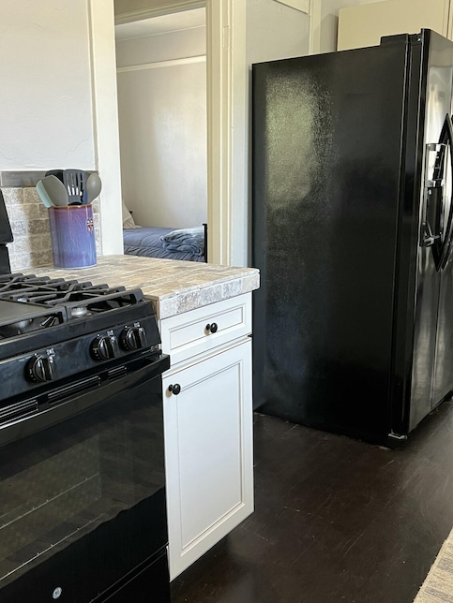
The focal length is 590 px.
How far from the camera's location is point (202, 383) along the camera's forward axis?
1.73 meters

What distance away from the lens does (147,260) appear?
2.12m

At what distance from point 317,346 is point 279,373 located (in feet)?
0.86

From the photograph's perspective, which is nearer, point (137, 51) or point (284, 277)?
point (284, 277)

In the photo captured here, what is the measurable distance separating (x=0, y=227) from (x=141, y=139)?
18.7 ft

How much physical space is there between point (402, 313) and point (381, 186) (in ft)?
1.84

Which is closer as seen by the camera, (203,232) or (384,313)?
(384,313)

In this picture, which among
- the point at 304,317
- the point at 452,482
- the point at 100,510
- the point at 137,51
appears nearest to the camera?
the point at 100,510

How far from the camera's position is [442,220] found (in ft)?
8.94

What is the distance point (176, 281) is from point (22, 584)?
34.1 inches

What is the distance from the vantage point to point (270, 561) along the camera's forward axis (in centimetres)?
194

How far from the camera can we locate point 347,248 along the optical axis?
269 cm

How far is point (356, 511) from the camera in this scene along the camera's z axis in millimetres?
2220

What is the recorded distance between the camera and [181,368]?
1.63 meters

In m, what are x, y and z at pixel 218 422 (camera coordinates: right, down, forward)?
(-0.03, 0.38, 1.81)

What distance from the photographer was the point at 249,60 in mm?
2836

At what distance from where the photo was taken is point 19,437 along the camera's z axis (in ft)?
3.71

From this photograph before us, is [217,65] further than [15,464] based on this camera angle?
Yes

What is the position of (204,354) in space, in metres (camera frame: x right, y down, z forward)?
(-0.06, 0.16, 1.73)

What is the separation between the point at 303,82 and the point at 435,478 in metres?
1.82

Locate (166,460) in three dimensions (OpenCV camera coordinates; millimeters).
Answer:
(-165, 435, 1601)

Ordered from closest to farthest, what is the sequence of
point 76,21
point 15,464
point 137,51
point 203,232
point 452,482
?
point 15,464 → point 76,21 → point 452,482 → point 203,232 → point 137,51

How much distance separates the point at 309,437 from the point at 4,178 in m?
1.83
